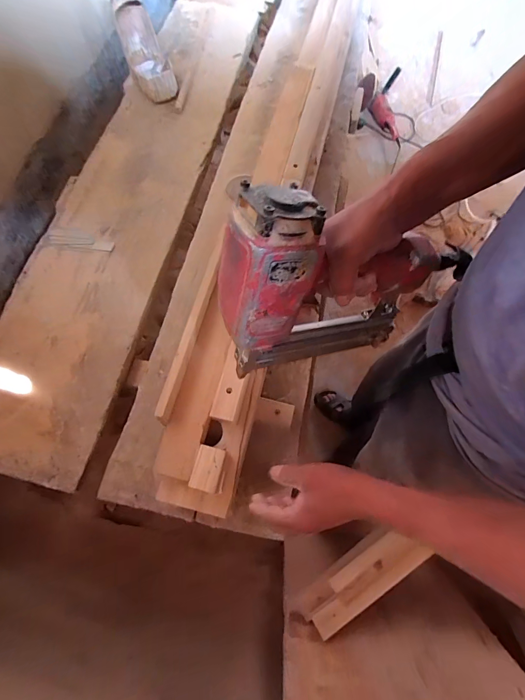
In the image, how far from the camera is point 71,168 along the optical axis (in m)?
0.97

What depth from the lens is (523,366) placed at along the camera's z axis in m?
0.27

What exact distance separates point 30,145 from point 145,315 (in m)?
0.57

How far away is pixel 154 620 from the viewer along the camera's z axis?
31.82 inches

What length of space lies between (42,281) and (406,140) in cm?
191.2

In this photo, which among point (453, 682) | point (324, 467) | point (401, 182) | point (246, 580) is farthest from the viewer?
point (246, 580)

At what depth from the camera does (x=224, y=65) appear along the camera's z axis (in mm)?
1011

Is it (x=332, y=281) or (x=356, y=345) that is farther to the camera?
(x=356, y=345)

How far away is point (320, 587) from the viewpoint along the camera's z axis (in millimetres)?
642

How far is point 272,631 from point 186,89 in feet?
4.87

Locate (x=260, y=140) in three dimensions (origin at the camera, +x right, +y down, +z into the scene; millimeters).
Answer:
(-6, -563, 901)

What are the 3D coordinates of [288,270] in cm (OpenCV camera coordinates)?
(2.2, -6.9, 28.6)

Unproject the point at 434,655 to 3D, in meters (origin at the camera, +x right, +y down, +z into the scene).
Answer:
(0.324, 0.578, 0.616)

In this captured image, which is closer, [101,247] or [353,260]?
[353,260]

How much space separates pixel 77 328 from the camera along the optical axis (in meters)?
0.68

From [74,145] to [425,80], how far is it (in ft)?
6.48

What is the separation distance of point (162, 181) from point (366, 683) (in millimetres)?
1103

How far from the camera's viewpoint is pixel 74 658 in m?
0.63

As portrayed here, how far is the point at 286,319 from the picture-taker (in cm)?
33.3

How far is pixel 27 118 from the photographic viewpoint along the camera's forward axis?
0.81 metres

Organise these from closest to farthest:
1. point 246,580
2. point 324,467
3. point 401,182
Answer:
point 401,182, point 324,467, point 246,580

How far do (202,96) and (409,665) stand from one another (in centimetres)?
141.0
